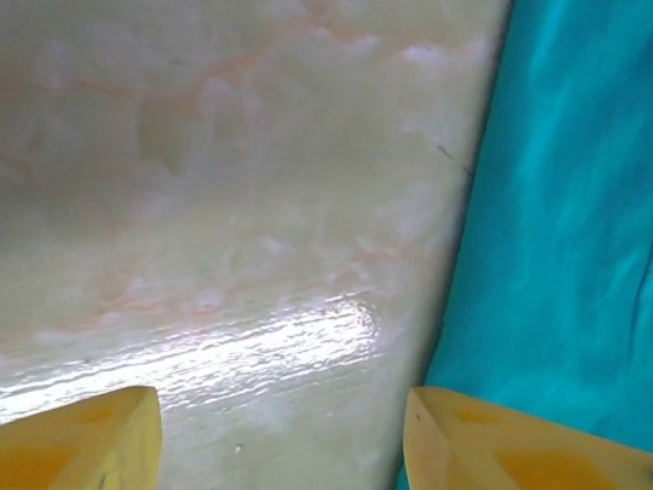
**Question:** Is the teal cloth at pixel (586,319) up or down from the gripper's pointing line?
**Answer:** down

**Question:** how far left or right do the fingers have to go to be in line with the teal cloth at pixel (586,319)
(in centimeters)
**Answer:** right 11.7cm

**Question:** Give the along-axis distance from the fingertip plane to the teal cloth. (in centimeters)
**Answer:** approximately 9.9cm

